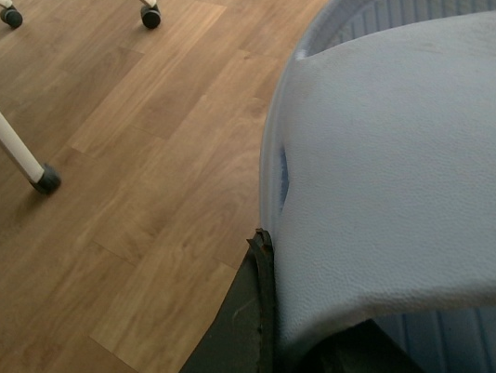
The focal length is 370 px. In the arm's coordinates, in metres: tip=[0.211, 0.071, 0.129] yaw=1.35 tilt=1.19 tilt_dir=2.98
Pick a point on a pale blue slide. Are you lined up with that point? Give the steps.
Pale blue slide: pixel (410, 166)
Going straight down, the gripper lands at: (274, 239)
Gap right in the image ≈ 0.026 m
Gap up in the image ≈ -0.005 m (measured parallel to the ground, though from here the point appears above the landing spot)
Image right, in the arm's axes = (cos(yaw), sin(yaw)) = (cos(1.35), sin(1.35)) = (0.219, 0.976)
Image up, in the arm's axes = (-sin(yaw), cos(yaw)) = (-0.976, 0.219)
Move = gap right × image right + gap up × image up = 0.026 × (0.219, 0.976) + (-0.005) × (-0.976, 0.219) = (0.011, 0.024) m
New position = tip + move = (0.211, 0.071) + (0.011, 0.024) = (0.222, 0.095) m
Length of the move = √(0.011² + 0.024²) = 0.026 m
Lined up (within 0.02 m)? 0.026 ≥ 0.02, so no
